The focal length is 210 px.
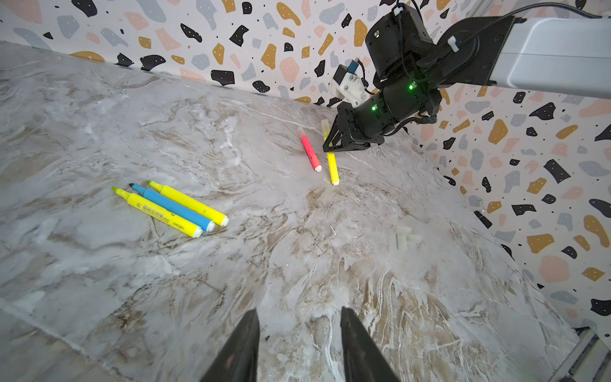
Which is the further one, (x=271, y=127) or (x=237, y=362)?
(x=271, y=127)

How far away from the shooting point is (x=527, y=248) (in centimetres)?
56.5

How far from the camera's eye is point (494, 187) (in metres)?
0.620

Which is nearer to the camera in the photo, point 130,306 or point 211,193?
point 130,306

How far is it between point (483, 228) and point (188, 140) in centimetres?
73.7

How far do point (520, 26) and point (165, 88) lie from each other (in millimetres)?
550

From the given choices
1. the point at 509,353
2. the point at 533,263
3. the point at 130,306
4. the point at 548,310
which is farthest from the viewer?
the point at 533,263

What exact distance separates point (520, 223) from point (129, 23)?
101.1 centimetres

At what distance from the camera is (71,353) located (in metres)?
0.189

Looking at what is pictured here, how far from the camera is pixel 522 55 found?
0.698 feet

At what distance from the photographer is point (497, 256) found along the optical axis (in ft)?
1.701

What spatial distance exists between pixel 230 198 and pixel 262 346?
199 mm

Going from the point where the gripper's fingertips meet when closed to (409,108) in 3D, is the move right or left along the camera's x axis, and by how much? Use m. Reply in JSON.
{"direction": "right", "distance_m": 0.156}

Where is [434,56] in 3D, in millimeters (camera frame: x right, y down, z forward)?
(156, -159, 254)

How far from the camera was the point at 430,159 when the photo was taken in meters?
0.779

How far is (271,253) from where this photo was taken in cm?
31.3

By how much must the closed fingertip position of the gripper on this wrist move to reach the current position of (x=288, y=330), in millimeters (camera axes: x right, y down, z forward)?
(-16, 96, 168)

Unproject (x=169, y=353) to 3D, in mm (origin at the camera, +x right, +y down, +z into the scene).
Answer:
(-132, 140, 211)

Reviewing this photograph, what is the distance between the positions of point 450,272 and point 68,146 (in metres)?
0.662

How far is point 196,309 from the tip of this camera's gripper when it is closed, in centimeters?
19.8

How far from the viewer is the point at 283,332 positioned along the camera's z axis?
0.258 m

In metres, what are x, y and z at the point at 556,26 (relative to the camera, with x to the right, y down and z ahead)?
(0.231, -0.149, 0.196)

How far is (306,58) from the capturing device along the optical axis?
0.582 meters

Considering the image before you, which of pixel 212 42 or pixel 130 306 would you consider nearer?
pixel 130 306

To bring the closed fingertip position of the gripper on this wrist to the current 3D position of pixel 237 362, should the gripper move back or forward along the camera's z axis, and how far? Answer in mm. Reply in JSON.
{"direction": "back", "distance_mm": 29}

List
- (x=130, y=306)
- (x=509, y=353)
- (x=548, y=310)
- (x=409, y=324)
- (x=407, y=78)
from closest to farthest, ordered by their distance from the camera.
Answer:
(x=130, y=306), (x=407, y=78), (x=409, y=324), (x=509, y=353), (x=548, y=310)

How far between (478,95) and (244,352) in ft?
2.816
